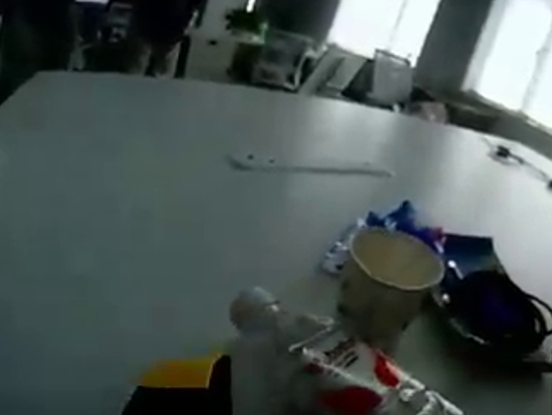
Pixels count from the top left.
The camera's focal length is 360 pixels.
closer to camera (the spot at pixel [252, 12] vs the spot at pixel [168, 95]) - the spot at pixel [168, 95]
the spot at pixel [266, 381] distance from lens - 216mm
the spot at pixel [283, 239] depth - 373mm
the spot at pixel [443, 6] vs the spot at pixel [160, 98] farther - the spot at pixel [443, 6]
